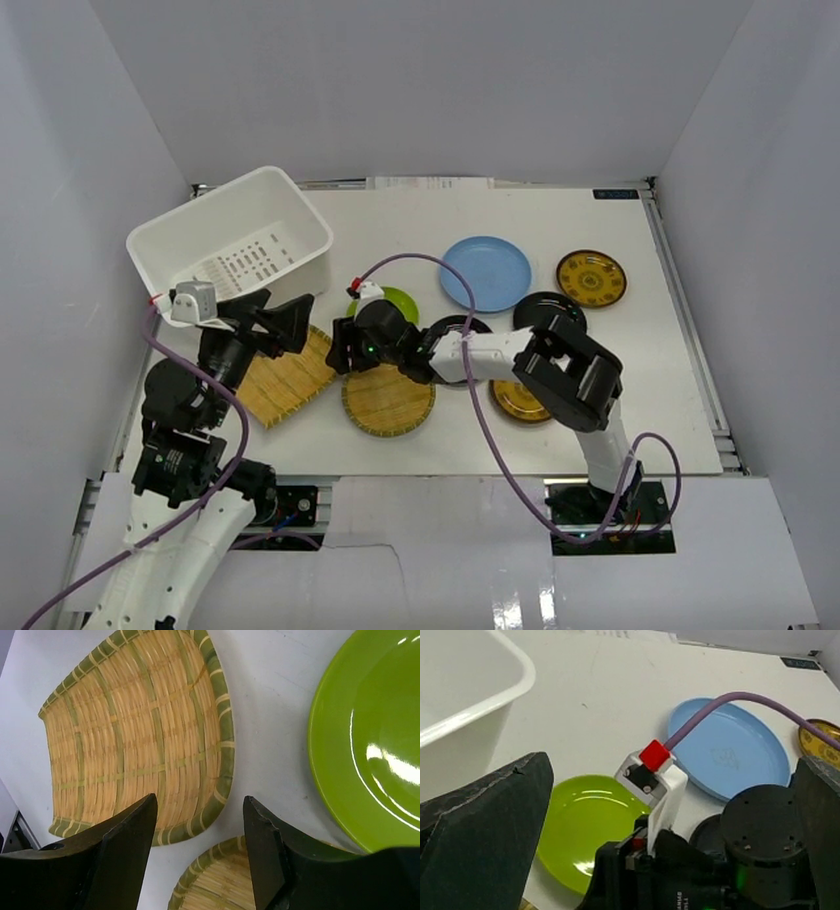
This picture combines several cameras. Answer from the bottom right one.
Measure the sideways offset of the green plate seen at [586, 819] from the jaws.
Close to 10.8 centimeters to the left.
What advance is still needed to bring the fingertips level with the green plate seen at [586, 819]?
Something like 14.4 centimeters.
